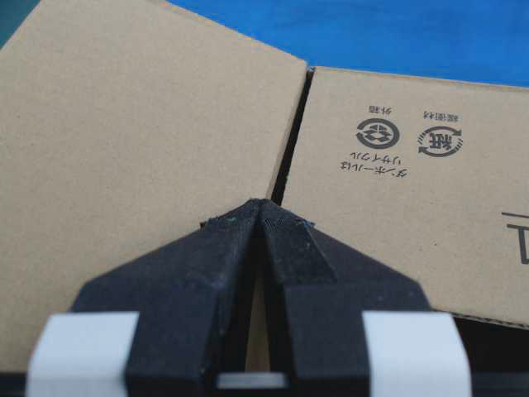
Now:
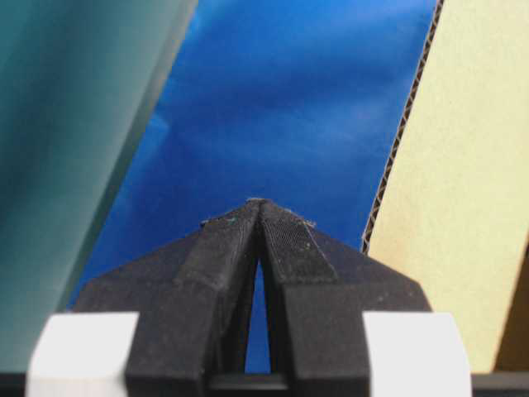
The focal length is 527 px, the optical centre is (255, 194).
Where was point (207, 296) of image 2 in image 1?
on the gripper
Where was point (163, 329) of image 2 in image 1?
on the gripper
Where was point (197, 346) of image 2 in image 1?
on the gripper
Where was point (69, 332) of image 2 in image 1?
on the gripper
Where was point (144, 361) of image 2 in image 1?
on the gripper
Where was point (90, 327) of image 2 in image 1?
on the gripper
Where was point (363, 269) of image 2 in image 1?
on the gripper
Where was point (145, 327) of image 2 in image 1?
on the gripper
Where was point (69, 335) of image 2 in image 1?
on the gripper
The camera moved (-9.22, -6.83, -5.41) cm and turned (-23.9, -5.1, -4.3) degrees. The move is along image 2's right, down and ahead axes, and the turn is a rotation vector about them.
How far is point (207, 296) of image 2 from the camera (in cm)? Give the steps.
Same point in image 1: it moves with the camera, so can't triangulate
Depth by eye ≈ 7.4 cm
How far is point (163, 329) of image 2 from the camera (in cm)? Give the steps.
Same point in image 1: it moves with the camera, so can't triangulate
Depth by eye ≈ 6.8 cm
